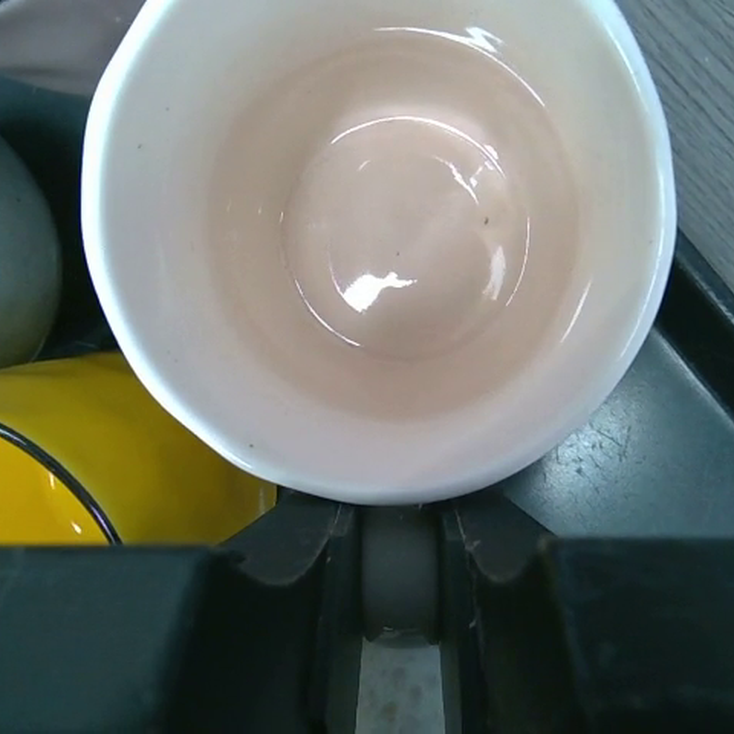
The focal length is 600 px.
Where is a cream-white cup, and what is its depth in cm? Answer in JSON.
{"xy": [191, 64], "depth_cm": 9.2}
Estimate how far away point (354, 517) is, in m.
0.09
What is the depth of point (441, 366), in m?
0.12
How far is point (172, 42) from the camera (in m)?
0.09
